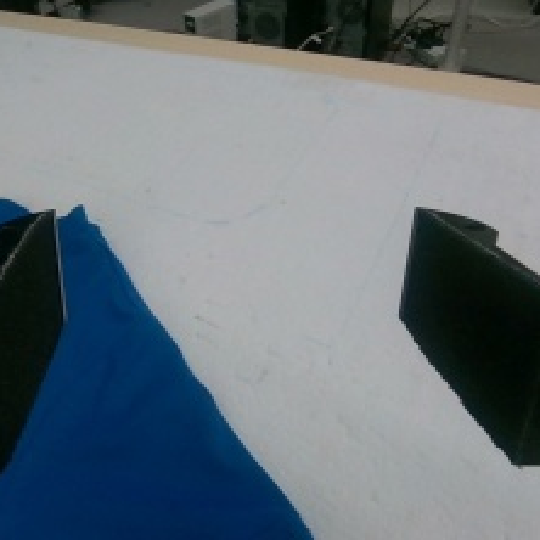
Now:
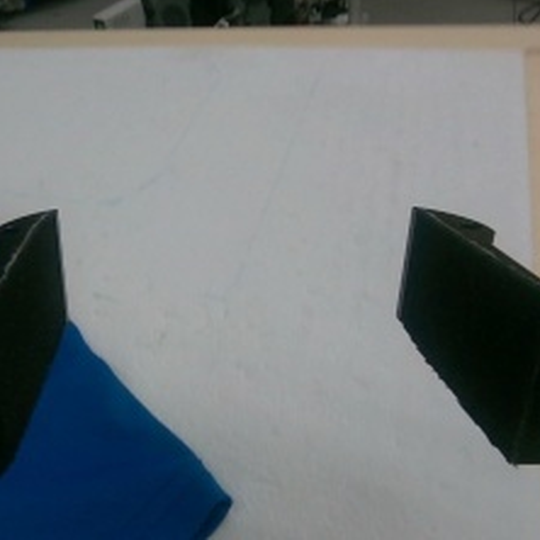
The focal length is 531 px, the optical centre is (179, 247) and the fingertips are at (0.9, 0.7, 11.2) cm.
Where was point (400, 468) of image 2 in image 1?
out of view
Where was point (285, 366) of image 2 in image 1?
[389, 430]
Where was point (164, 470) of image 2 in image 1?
[258, 515]
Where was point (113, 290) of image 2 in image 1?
[215, 315]
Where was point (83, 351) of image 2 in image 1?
[185, 375]
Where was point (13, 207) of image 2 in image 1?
[119, 211]
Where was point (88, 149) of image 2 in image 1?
[196, 163]
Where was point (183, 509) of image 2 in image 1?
out of view
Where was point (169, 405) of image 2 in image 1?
[267, 447]
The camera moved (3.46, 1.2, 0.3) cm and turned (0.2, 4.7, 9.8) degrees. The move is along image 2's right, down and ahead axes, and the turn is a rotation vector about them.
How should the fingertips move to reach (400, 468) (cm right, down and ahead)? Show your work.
Same point in image 1: out of view, so can't triangulate
Depth by eye ~ 17.6 cm
Right of the camera = (x - centre x) * depth / focal length = (400 - 179) * 17.6 / 531 = 7.3 cm
Down from the camera = (y - centre y) * depth / focal length = (468 - 247) * 17.6 / 531 = 7.3 cm
From the fingertips = (right, down, depth) - fingertips = (7.3, 7.3, 17.6) - (0.9, 0.7, 11.2) = (6.4, 6.6, 6.4) cm
Between the fingers? no
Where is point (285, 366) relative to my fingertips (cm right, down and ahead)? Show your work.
Same point in image 1: (389, 430)
Lens distortion: small
With the camera's turn undone = (389, 430) rotated by (-0.2, -4.7, -9.8) degrees = (368, 393)
Disparity in x = 368 - 285 = 83 px
Pixels from centre = 368 - 179 = 189 px
Depth = (focal length * move right - pixels from centre * move ahead) / disparity = (531 * 3.46 - 189 * 0.3) / 83 = (1837.26 - 56.7) / 83 = 1780.56 / 83 = 21.5 cm
Right of the camera = (x - centre x) * depth / focal length = (285 - 179) * 21.5 / 531 = 4.3 cm
Down from the camera = (y - centre y) * depth / focal length = (366 - 247) * 21.5 / 531 = 4.8 cm
From the fingertips = (right, down, depth) - fingertips = (4.3, 4.8, 21.5) - (0.9, 0.7, 11.2) = (3.4, 4.1, 10.3) cm
Between the fingers? no
